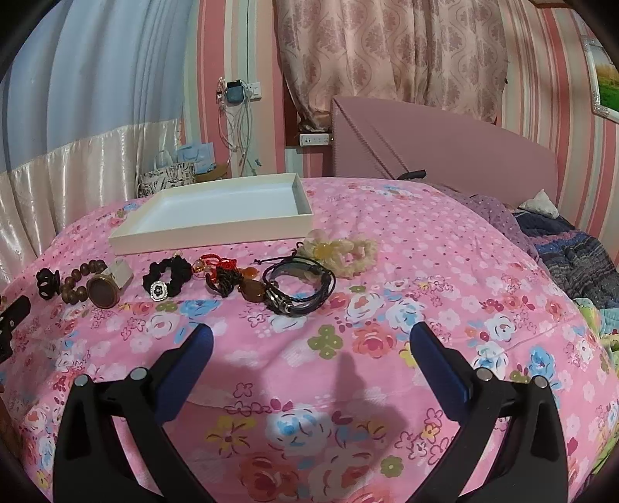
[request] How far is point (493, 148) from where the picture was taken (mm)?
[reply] Point (493, 148) sits about 1042 mm away.
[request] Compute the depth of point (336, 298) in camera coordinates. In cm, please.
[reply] Close to 22.2 cm.
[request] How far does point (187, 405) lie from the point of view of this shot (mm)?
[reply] That's 125 mm.
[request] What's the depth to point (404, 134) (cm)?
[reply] Its depth is about 101.3 cm.
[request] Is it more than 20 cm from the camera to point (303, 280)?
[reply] Yes.
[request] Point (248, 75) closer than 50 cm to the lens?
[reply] No.
